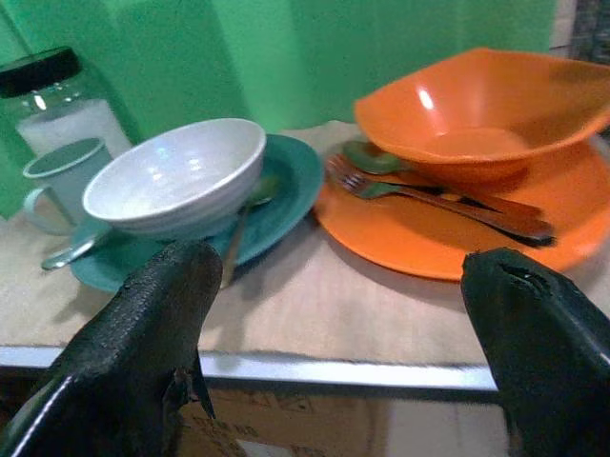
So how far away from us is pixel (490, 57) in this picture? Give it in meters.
Estimated at 0.359 meters.

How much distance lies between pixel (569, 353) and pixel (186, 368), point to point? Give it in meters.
0.070 meters or so.

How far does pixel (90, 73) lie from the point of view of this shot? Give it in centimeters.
It's 46.8 centimeters away.

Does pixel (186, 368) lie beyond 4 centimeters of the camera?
yes

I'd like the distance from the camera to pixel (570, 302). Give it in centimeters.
About 6.9 centimeters.

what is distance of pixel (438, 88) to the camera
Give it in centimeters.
About 36.9 centimeters.

